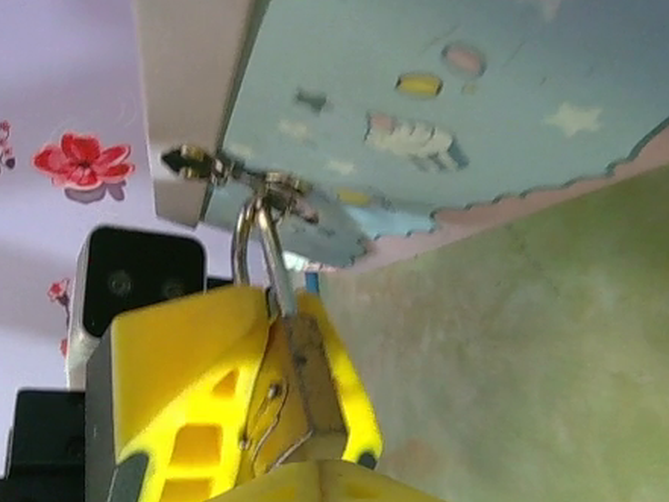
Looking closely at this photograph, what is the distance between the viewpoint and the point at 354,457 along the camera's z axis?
0.421 feet

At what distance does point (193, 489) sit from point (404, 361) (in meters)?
0.166

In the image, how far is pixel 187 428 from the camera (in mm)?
113

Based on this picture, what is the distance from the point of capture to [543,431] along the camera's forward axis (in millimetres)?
169

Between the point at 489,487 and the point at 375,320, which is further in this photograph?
the point at 375,320

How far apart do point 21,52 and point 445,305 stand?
2.276 ft

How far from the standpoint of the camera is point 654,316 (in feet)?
0.431

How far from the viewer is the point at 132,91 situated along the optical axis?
0.742 m

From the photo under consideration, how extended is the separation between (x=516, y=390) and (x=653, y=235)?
0.230 ft

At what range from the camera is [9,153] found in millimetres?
706

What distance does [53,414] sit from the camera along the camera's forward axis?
0.160 m

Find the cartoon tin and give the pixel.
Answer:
(502, 44)

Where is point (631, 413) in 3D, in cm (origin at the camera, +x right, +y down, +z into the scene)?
(6.8, 3.7, 13.7)

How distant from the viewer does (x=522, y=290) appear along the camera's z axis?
0.594 feet

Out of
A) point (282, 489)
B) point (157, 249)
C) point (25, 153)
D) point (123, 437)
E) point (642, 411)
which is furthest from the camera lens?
point (25, 153)

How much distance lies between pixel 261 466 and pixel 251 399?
0.52 inches

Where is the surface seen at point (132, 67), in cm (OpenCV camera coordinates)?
(-25.7, -23.3, 74.1)

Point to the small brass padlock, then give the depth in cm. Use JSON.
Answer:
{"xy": [310, 370], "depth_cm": 10.5}

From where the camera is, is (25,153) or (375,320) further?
(25,153)
